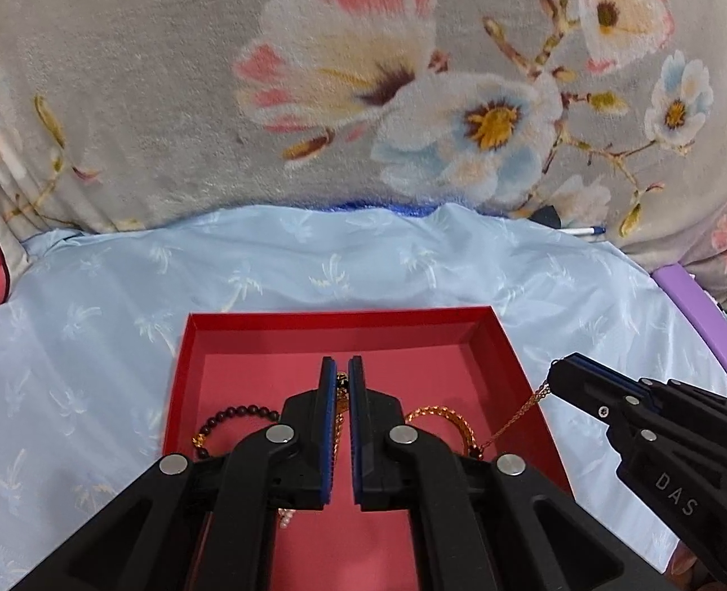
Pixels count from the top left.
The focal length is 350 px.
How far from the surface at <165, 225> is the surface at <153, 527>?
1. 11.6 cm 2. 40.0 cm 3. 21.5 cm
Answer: 2
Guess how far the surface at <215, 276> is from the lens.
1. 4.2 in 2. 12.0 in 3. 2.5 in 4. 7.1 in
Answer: 2
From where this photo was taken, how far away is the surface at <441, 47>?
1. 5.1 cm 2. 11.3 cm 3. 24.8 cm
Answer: 3
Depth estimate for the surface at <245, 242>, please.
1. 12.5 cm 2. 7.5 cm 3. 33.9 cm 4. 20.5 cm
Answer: 3
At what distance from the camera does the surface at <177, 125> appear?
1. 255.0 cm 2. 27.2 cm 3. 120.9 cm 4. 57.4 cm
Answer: 2
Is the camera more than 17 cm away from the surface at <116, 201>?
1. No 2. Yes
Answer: 2
